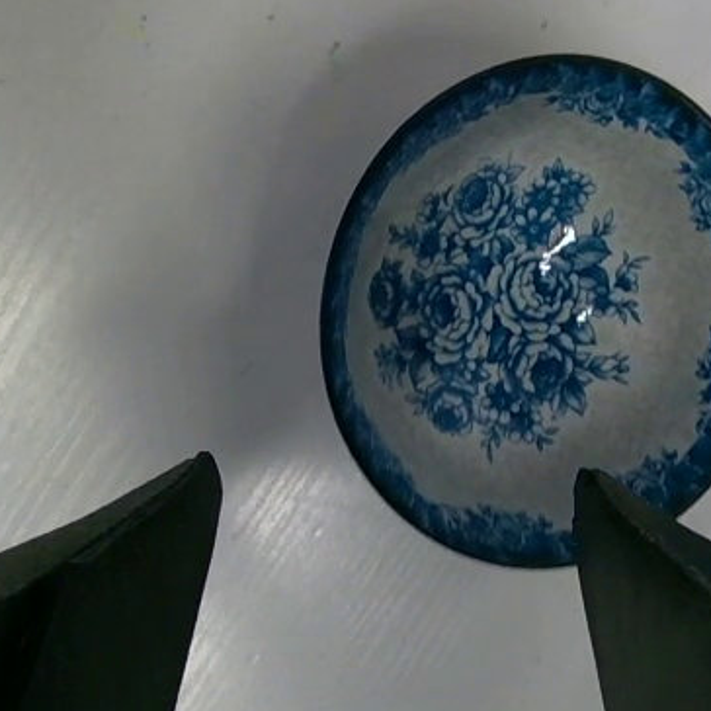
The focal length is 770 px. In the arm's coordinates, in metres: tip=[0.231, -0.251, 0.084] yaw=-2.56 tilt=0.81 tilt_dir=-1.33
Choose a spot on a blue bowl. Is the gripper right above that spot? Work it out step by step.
Blue bowl: pixel (551, 284)
Going straight down, the gripper lands at: (369, 460)
Gap right in the picture ≈ 0.065 m
Gap up in the picture ≈ 0.039 m
Picture right, in the arm's axes = (cos(yaw), sin(yaw)) = (cos(-2.56), sin(-2.56)) = (-0.836, -0.549)
Picture up, in the arm's axes = (-sin(yaw), cos(yaw)) = (0.549, -0.836)
Move = gap right × picture right + gap up × picture up = 0.065 × (-0.836, -0.549) + 0.039 × (0.549, -0.836) = (-0.033, -0.068) m
Target = tip + move = (0.231, -0.251) + (-0.033, -0.068) = (0.198, -0.319) m
Distance to move = √((-0.033)² + (-0.068)²) = 0.076 m
Lined up (within 0.02 m)? 0.076 ≥ 0.02, so no
